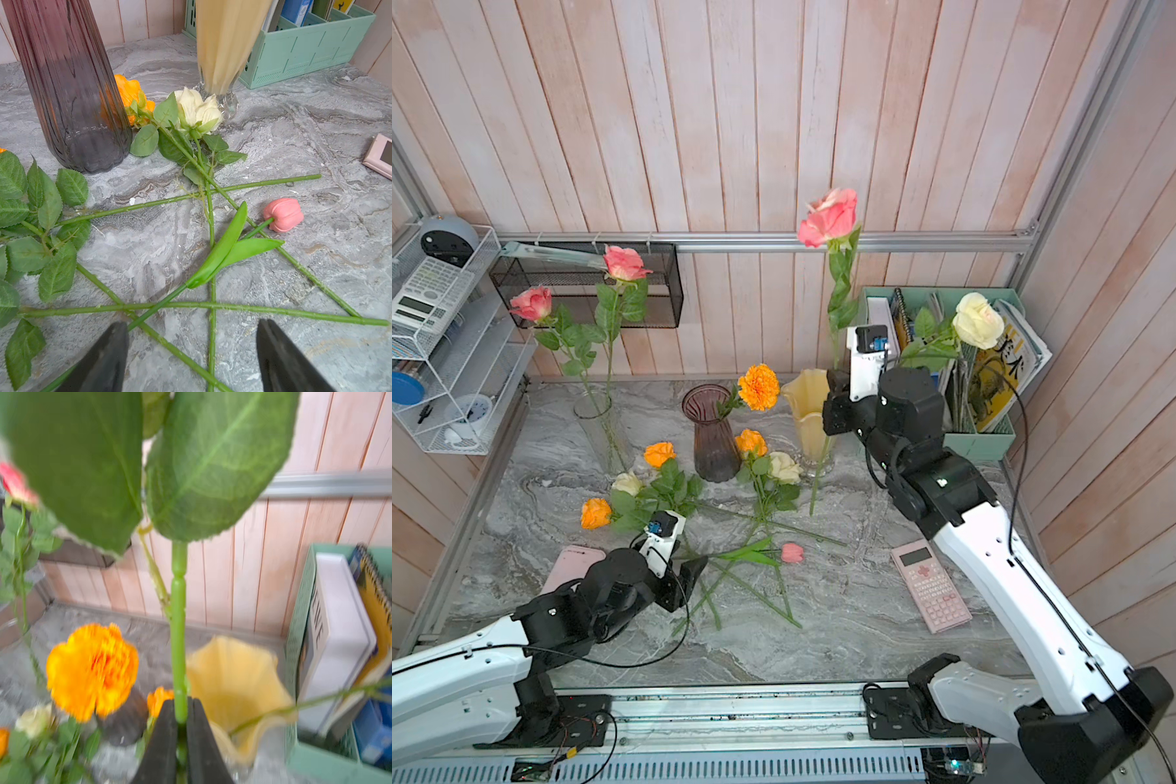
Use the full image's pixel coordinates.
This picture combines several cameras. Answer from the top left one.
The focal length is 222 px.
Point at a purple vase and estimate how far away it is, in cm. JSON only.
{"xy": [72, 86], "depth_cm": 20.6}
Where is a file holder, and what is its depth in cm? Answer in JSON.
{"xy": [302, 54], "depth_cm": 43.8}
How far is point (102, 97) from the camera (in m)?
0.229
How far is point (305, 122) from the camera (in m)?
0.389
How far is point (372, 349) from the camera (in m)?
0.209
